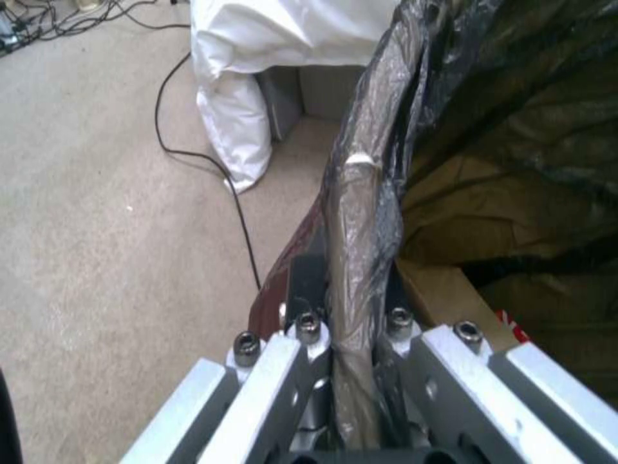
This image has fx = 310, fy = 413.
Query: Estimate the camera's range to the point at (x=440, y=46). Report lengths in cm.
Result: 13.0cm
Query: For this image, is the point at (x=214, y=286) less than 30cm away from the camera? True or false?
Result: False
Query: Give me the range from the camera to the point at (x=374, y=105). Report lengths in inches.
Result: 4.7in
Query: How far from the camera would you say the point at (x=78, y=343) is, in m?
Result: 0.611m
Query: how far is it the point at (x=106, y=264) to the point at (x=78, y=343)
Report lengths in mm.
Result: 139mm
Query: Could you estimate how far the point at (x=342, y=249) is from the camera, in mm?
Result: 106mm
